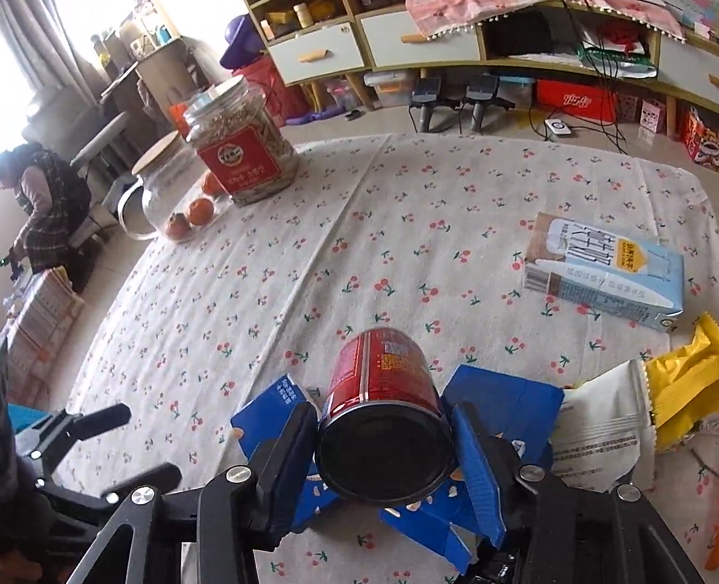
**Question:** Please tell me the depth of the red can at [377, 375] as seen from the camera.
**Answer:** 11.2 cm

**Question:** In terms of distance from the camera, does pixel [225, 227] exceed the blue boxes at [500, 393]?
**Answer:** yes

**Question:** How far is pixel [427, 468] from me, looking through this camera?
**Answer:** 9.8 cm

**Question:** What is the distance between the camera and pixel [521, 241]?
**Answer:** 25.0 cm

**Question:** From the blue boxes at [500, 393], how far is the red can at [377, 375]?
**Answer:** 8.4 cm

